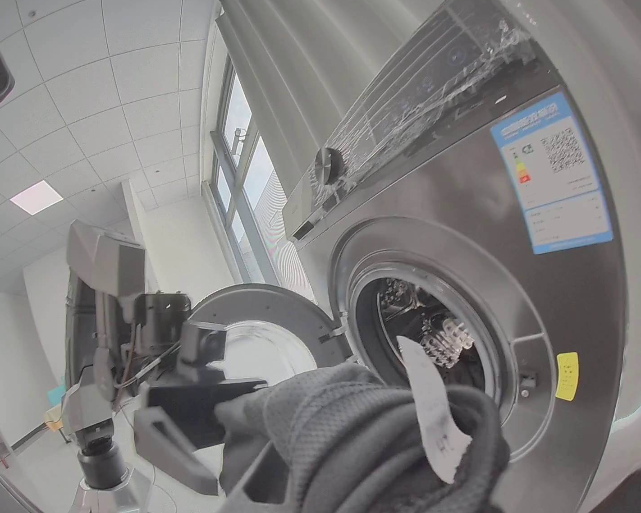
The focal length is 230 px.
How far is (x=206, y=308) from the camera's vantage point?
1.646 ft

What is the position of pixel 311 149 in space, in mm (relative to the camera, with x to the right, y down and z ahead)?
(-41, -489, 1038)

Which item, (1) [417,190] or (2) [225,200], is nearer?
(1) [417,190]

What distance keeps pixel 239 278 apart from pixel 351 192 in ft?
12.314

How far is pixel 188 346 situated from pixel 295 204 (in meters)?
0.408

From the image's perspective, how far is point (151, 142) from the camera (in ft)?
7.817

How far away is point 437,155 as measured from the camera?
20.9 cm

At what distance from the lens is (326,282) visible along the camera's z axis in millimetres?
528

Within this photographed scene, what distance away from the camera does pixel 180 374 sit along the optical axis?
155 mm

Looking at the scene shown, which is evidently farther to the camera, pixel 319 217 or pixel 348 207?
pixel 319 217

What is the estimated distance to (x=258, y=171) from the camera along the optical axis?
7.730ft

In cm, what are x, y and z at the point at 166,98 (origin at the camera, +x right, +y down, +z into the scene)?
(-157.0, -170.3, 194.7)

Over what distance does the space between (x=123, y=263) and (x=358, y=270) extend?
35.1 centimetres

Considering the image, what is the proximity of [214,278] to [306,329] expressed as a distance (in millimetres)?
3639

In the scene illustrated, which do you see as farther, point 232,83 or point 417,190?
point 232,83

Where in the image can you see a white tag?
(430,414)

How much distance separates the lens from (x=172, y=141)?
257.6 centimetres

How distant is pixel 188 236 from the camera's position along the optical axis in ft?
12.144
